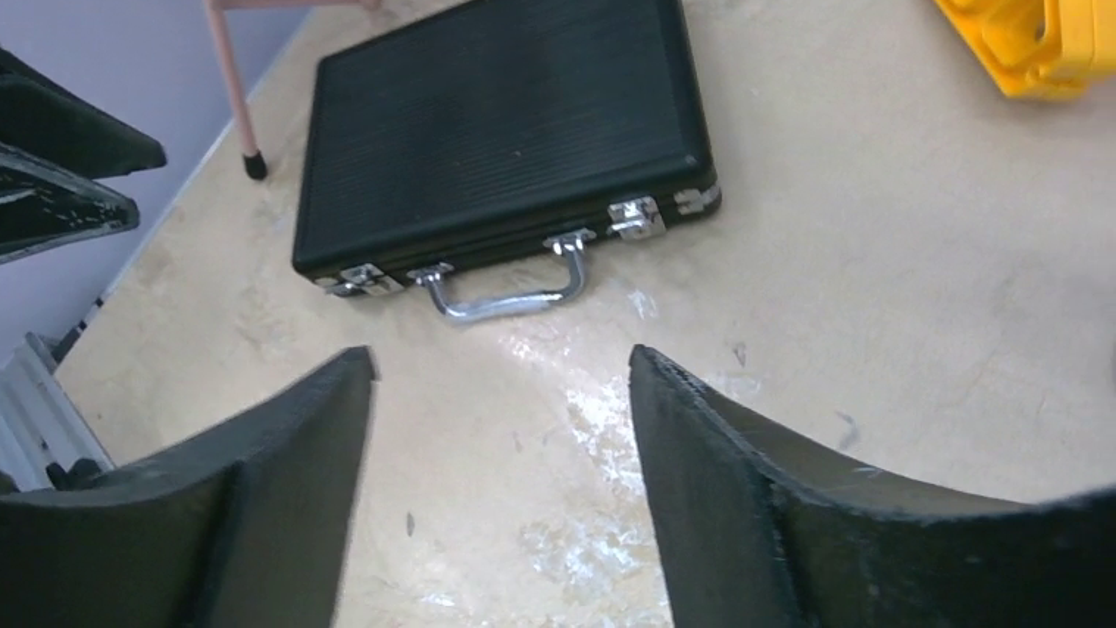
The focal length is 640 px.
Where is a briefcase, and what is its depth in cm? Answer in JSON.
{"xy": [508, 141], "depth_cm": 42.2}
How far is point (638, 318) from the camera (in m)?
0.409
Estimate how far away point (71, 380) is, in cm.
62.4
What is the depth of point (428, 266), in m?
0.452
